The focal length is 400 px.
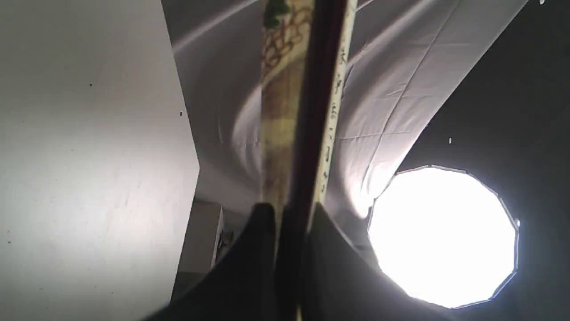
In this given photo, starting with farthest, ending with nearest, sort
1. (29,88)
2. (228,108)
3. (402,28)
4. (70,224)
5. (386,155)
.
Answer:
1. (386,155)
2. (228,108)
3. (402,28)
4. (70,224)
5. (29,88)

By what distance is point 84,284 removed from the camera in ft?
1.08

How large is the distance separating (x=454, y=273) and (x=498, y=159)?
1796mm

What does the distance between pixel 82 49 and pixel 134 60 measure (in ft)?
0.34

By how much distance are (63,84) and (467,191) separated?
3.04 meters

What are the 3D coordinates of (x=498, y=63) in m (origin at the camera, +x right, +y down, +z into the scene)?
(1.871, -0.625, 3.470)

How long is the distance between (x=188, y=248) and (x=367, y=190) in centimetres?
122.2

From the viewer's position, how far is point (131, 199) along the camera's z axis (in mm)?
420

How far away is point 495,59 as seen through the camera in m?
3.45

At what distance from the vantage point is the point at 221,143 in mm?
2047

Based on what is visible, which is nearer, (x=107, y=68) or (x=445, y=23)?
(x=107, y=68)

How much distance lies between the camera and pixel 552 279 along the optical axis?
3.62 metres

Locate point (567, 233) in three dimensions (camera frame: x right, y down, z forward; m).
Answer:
(2.509, 0.844, 3.526)

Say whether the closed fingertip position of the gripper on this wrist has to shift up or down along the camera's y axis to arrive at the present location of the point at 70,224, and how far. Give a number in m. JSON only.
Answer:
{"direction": "down", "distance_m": 0.035}

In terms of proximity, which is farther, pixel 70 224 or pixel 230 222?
pixel 230 222

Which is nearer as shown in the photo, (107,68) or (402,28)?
(107,68)

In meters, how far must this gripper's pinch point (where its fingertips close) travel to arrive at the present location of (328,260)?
0.04

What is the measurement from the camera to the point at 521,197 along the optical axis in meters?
4.00

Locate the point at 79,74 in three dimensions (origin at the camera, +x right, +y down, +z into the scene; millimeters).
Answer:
(-144, -45, 288)

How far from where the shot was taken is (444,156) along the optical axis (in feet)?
14.34

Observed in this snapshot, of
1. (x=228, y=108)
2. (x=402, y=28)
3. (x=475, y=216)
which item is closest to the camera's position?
(x=402, y=28)

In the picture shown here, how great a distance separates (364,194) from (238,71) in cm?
150.6

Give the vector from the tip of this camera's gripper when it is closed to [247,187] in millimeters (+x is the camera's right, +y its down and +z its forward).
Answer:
(-205, 283, 2375)

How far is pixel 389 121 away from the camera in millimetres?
2008

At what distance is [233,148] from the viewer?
6.897 feet

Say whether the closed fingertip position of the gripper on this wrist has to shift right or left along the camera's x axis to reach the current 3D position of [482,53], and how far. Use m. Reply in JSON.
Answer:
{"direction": "right", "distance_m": 0.816}

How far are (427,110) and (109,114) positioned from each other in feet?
6.04
